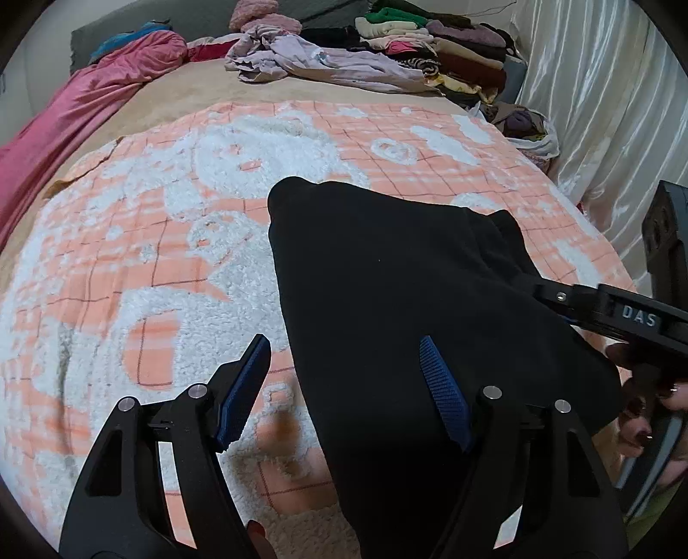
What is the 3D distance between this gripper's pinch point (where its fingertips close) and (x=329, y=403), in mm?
31

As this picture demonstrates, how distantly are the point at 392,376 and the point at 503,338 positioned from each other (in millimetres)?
78

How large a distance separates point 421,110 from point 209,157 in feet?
1.499

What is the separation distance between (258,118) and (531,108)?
5.787 feet

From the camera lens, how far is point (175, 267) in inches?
7.09

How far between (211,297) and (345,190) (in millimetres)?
131

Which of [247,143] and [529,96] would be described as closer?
[247,143]

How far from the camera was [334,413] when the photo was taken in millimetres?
114

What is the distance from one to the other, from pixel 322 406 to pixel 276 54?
0.848 meters

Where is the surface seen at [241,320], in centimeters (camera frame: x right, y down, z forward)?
(-6.9, 3.1, 16.7)

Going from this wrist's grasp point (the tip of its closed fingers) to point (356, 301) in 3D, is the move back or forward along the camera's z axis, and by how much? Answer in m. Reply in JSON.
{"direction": "forward", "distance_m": 0.020}

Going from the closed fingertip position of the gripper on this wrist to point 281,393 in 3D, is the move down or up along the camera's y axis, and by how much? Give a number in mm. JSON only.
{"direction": "down", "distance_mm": 36}

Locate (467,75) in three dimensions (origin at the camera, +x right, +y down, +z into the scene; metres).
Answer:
(0.749, -1.204, 1.131)

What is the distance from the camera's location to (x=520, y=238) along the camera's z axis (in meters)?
0.225

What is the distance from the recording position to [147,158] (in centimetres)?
27.8

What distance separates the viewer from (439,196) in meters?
0.283

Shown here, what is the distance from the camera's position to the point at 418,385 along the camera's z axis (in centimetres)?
12.2

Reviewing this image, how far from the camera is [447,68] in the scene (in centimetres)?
111.7

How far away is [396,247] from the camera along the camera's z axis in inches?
6.93

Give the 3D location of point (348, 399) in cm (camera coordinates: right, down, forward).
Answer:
(0.3, 6.0, 11.8)

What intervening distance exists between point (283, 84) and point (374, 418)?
690mm

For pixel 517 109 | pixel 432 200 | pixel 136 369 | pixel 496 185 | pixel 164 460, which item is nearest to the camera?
pixel 164 460

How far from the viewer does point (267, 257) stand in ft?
0.659

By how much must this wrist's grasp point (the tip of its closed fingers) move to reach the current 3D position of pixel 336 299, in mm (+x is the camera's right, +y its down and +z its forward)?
(-4, -21, 20)

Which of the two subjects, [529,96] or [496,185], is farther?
[529,96]

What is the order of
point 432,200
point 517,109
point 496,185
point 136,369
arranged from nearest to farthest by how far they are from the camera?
point 136,369 → point 432,200 → point 496,185 → point 517,109

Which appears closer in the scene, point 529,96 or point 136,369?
point 136,369
